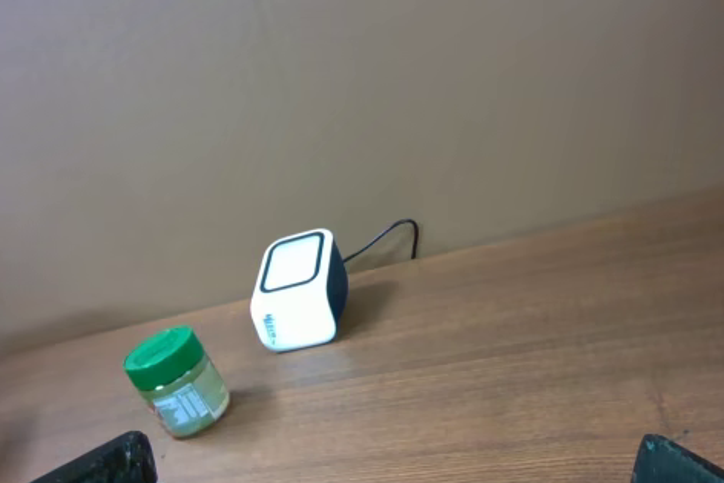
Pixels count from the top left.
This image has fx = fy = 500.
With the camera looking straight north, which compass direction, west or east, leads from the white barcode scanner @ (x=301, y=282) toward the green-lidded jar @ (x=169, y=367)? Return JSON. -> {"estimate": "west"}
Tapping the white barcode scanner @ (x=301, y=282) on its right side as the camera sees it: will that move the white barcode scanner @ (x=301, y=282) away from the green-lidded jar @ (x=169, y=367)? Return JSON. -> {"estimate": "no"}
